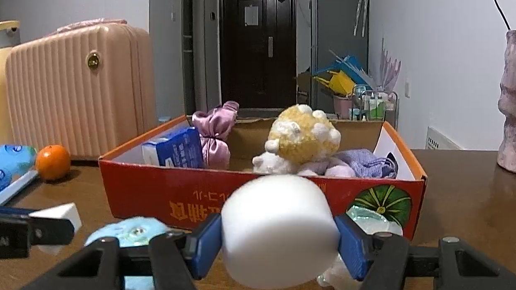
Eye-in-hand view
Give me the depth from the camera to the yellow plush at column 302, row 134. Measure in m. From where the picture was taken, the yellow plush at column 302, row 134 is about 0.297 metres away.
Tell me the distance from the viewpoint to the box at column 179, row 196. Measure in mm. The box at column 179, row 196 appears at a camera distance of 284 millimetres.
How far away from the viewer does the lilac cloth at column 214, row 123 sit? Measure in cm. The distance from the camera to the lilac cloth at column 214, row 123 is 42.6 centimetres.
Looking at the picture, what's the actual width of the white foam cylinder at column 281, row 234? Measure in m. The real-world width of the white foam cylinder at column 281, row 234 is close to 0.047 metres.
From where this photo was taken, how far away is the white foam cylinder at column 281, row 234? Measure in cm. From the lens, the white foam cylinder at column 281, row 234 is about 11.7 centimetres away.
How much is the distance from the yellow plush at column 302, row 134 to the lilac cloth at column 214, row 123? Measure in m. A string stretched from the yellow plush at column 302, row 134 to the lilac cloth at column 214, row 123 would measure 0.172 metres.
